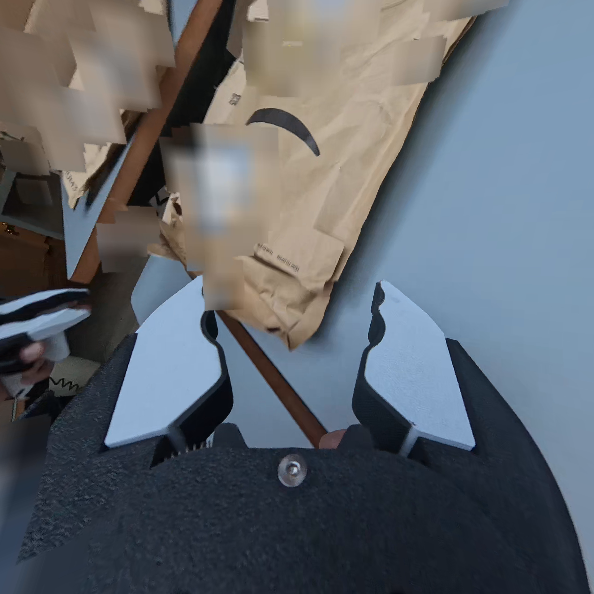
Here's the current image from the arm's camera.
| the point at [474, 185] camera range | 18.4 cm |
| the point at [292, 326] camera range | 22.9 cm |
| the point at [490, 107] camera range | 19.0 cm |
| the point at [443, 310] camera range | 17.8 cm |
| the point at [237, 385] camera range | 28.7 cm |
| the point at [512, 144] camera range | 17.6 cm |
